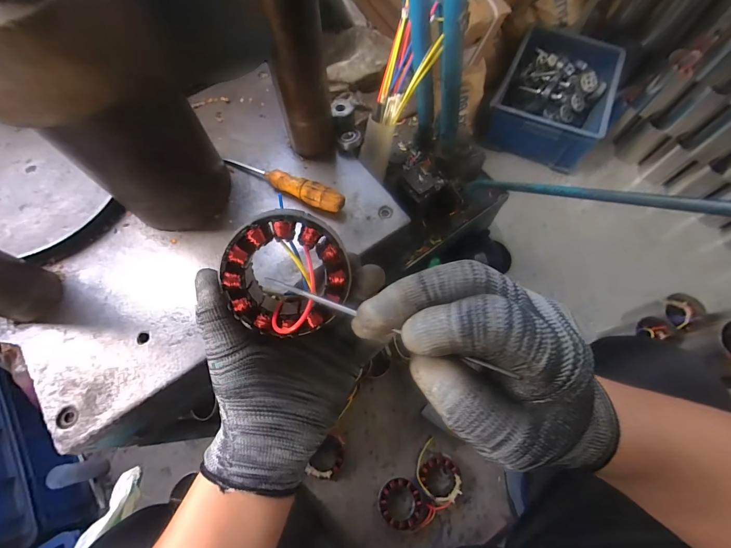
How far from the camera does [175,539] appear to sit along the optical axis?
21.2cm

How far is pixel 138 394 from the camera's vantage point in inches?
14.08

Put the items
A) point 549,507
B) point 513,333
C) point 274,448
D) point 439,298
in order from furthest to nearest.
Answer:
point 549,507
point 274,448
point 439,298
point 513,333

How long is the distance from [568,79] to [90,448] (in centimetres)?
127.8

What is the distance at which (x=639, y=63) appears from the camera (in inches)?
37.87

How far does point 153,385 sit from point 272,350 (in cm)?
21.3

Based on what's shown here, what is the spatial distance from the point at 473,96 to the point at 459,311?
0.928m

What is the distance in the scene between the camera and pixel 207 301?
8.79 inches

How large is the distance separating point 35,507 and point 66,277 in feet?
1.545

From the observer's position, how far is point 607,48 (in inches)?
36.59

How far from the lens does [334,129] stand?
46.9 centimetres

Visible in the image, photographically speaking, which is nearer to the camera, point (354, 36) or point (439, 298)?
point (439, 298)

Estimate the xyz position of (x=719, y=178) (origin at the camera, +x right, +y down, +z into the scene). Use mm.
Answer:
(859, -231, 811)

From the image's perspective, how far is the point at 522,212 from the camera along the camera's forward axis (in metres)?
0.884

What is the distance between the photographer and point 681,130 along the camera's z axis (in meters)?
0.827

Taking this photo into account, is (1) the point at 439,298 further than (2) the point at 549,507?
No

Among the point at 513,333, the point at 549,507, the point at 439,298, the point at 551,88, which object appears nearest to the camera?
the point at 513,333

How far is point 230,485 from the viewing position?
218 mm

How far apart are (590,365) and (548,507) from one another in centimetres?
30.9

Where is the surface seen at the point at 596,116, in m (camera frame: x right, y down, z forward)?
(0.616, -0.421, 0.894)

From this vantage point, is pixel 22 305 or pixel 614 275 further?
pixel 614 275

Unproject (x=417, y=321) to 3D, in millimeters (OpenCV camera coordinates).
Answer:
(23, 22, 152)

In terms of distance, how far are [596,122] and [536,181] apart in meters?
0.202
